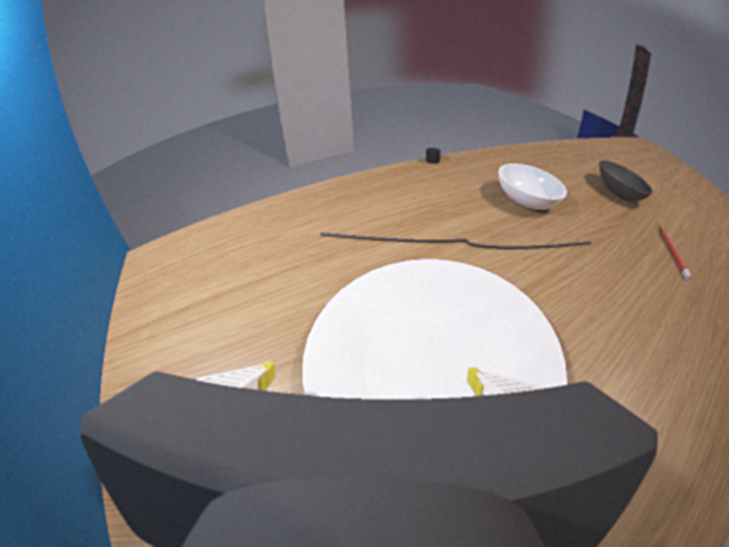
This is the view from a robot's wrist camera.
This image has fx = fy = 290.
The distance between the lens and the cap at [433, 155] is 16 inches.
From the viewpoint of this photo, the bowl at [531, 184] is 14 inches away.
The camera is separated from the pen at [674, 254] by 10 inches.
As the crow flies, the bowl at [531, 184] to the plate at [427, 335] is 12 inches.
Between point [210, 272] and the plate at [427, 335], the lens is nearest to the plate at [427, 335].
From the look of it, point [282, 16] is 47 inches from the camera.
